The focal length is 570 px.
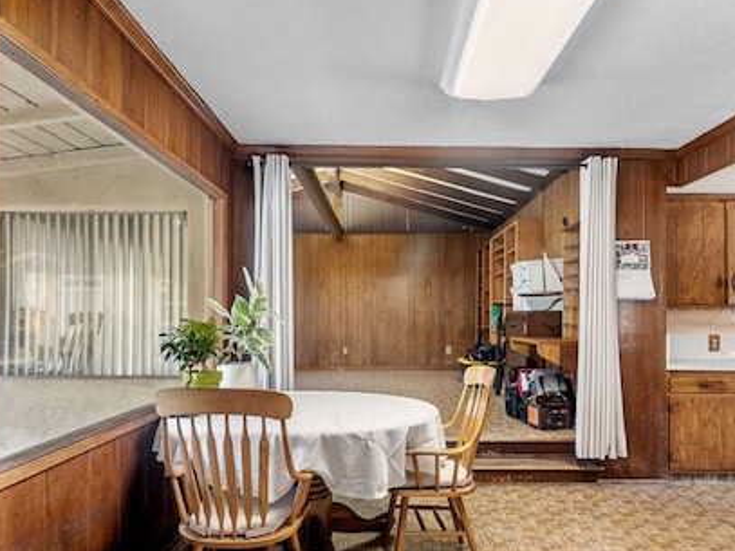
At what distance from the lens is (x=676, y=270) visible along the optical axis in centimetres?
430

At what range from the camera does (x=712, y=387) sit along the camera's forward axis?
4.00 meters

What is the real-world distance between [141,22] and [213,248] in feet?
5.44

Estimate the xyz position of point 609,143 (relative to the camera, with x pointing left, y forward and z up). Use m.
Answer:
(-1.68, 3.97, 0.91)

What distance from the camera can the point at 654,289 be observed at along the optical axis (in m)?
4.00

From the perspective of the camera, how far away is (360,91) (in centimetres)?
313

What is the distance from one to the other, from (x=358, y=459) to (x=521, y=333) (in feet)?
12.9

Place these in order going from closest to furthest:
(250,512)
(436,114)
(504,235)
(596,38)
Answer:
(250,512), (596,38), (436,114), (504,235)

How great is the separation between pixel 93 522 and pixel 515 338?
14.2 ft

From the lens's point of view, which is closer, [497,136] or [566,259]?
[497,136]

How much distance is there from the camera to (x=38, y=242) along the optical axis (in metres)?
4.69

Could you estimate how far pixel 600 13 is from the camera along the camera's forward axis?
7.52ft

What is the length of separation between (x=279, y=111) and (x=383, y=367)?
6864mm

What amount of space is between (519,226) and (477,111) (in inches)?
119

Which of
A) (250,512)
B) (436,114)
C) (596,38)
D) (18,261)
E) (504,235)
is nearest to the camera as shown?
(250,512)

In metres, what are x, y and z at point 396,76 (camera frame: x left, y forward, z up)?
(-0.15, 2.92, 0.99)

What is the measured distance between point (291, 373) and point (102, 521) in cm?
188

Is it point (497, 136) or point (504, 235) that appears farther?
point (504, 235)

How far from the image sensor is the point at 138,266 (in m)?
4.78

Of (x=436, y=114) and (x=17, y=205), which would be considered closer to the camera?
(x=436, y=114)

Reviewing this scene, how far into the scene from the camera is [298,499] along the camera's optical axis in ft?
6.87

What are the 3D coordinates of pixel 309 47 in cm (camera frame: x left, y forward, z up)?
(26, 265, 102)

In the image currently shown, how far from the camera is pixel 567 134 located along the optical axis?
3797 millimetres
